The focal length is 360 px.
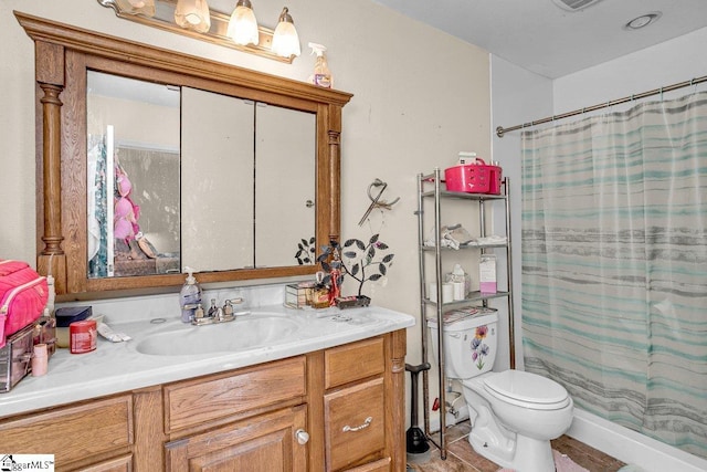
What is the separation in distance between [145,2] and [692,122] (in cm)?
251

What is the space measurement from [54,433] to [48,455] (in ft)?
0.16

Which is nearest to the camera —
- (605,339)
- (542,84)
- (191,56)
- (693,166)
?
(191,56)

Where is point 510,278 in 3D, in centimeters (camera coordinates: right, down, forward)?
(100, 27, 227)

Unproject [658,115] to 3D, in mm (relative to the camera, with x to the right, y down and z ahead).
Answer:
(1608, -634, 1870)

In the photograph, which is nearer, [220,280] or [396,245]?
[220,280]

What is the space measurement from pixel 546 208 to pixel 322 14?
1.78 meters

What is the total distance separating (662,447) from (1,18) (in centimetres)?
333

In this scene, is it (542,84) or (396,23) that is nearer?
(396,23)

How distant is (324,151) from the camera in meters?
1.69

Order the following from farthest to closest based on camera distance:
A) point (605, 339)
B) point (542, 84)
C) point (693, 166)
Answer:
point (542, 84) → point (605, 339) → point (693, 166)

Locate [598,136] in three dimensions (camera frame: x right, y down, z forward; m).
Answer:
(1.44, -0.59, 2.09)

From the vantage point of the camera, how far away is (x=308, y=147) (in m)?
1.67

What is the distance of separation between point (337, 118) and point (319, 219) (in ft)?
1.62

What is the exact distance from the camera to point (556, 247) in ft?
7.47

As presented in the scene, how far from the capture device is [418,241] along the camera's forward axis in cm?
213

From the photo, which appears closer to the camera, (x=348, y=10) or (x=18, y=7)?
(x=18, y=7)

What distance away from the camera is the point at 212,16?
1.47 metres

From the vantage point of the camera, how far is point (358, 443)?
1.26m

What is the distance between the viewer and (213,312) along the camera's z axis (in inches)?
54.6

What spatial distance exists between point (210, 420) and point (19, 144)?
3.55ft

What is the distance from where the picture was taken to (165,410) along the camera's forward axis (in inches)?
35.6

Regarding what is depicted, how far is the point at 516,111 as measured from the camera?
2596 mm
